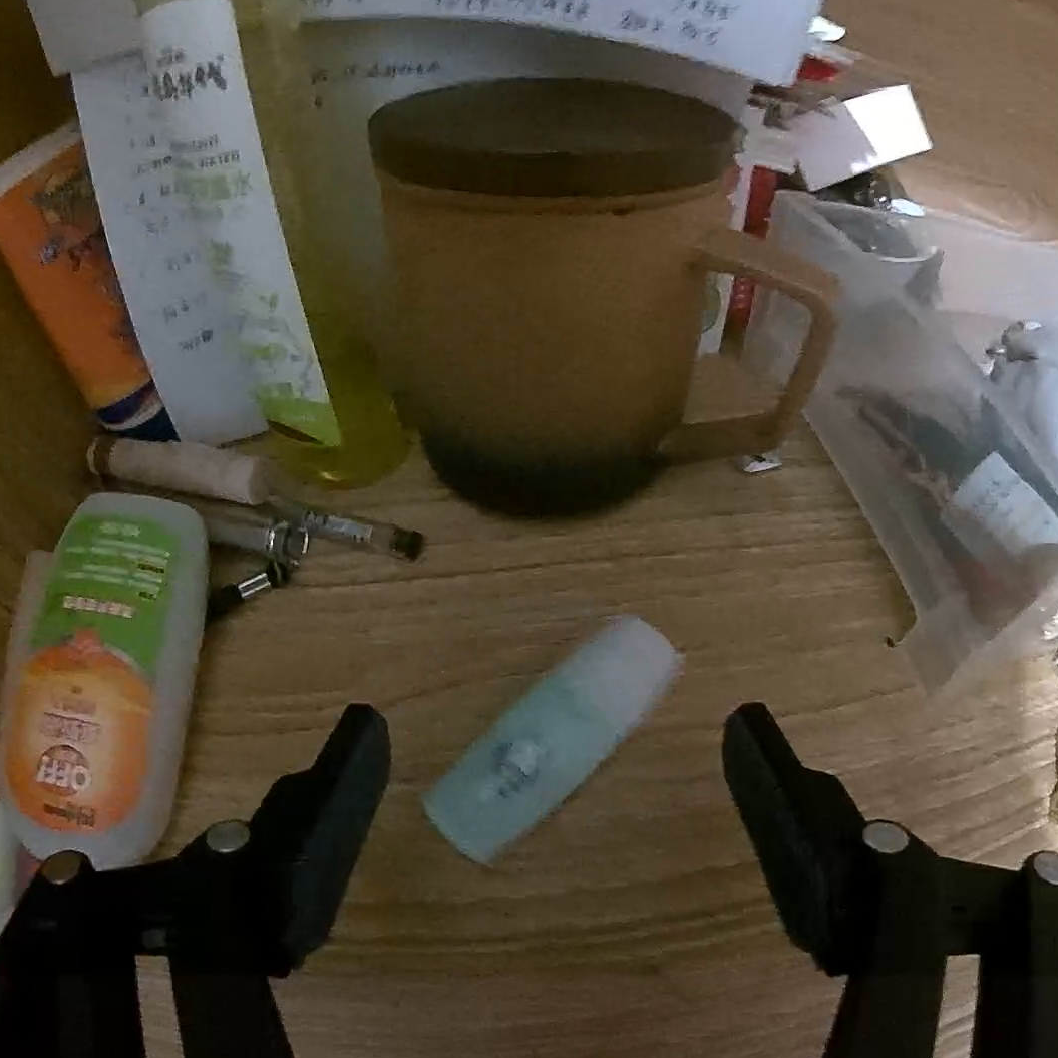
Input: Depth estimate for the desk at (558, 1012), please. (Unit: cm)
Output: It's roughly 10.9 cm from the lens.
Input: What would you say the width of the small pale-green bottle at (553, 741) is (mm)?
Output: Probably around 25 mm.
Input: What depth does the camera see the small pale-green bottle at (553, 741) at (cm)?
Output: The small pale-green bottle at (553, 741) sits about 13.5 cm away.
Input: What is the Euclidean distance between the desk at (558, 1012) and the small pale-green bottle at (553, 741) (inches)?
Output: 2.5 in or so.
